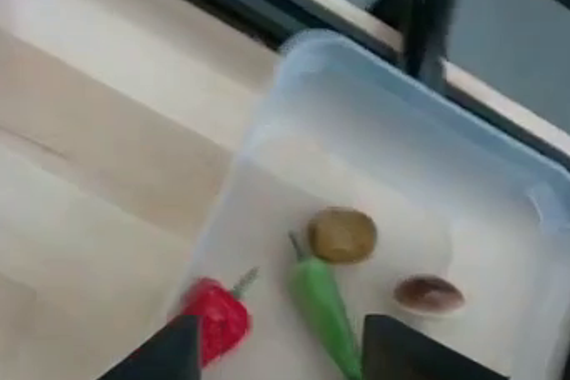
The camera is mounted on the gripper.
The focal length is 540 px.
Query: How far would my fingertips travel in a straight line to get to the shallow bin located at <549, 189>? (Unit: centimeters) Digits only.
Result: 14.8
